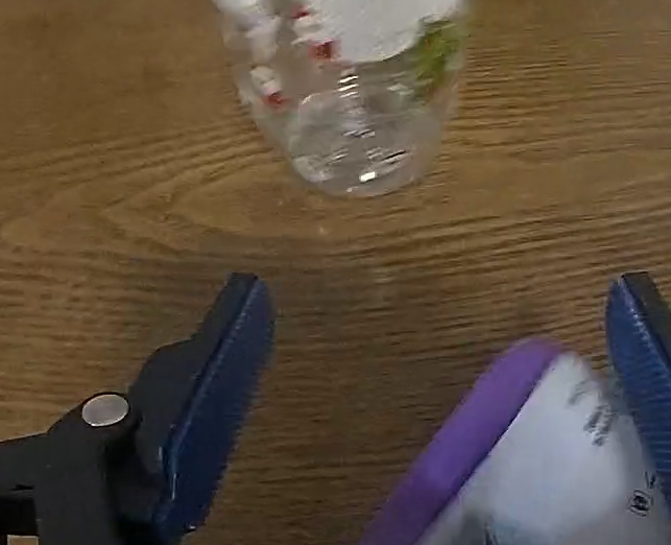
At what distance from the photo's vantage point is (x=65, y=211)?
213 millimetres

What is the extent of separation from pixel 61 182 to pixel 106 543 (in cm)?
18.2

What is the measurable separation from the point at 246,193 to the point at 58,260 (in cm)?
6.9

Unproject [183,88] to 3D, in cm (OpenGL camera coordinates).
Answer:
(-6.1, 6.9, -24.0)

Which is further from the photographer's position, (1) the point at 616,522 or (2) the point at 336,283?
(2) the point at 336,283

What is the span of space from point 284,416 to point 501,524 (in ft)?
0.288

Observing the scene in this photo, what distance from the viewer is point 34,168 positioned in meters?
0.225

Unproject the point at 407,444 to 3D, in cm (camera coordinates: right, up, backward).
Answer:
(1.8, -4.6, -16.6)

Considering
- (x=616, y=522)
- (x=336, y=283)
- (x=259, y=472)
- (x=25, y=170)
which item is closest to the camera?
(x=616, y=522)

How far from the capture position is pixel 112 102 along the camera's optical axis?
0.786 ft

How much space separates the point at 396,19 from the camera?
138mm

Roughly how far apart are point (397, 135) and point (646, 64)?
0.128 metres

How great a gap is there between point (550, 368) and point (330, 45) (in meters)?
0.088

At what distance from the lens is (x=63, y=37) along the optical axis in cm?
26.4

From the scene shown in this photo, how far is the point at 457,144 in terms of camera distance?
8.50 inches

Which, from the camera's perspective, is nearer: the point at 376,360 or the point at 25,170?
the point at 376,360

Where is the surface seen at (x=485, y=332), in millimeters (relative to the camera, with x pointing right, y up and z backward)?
(42, -18, -180)

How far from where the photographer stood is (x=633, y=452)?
0.093 m

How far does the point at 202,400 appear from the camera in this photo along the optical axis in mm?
94

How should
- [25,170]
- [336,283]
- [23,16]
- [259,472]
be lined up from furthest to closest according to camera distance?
[23,16] > [25,170] > [336,283] > [259,472]

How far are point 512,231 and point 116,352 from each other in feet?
0.418

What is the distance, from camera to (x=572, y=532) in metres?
0.090

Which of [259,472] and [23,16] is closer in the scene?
[259,472]
